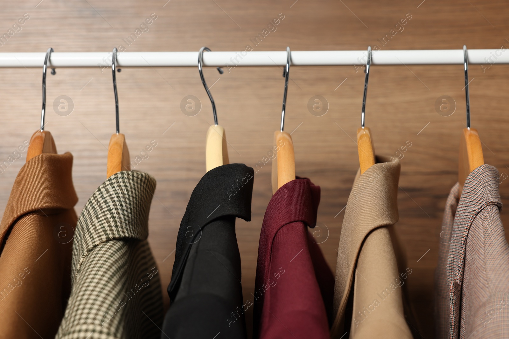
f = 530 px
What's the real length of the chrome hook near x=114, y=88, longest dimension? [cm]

8.1 cm.

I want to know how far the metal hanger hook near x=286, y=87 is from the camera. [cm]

It's about 51.6 cm away.

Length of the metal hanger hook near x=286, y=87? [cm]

I'd guess 8.1 cm.

